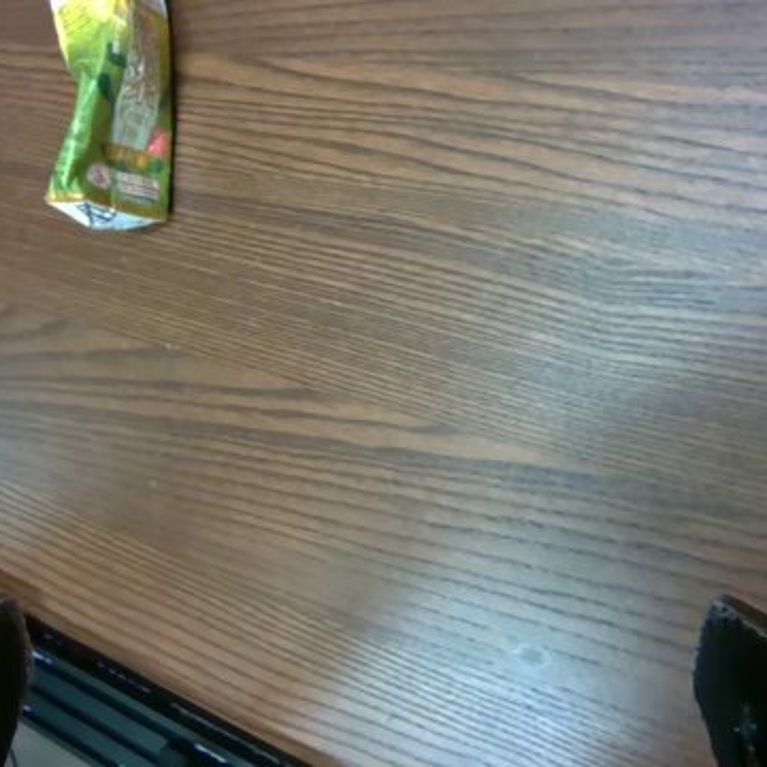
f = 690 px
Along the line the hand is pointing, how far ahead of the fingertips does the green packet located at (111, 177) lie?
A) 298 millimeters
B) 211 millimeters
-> A
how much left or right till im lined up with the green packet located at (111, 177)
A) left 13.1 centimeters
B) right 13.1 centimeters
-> A
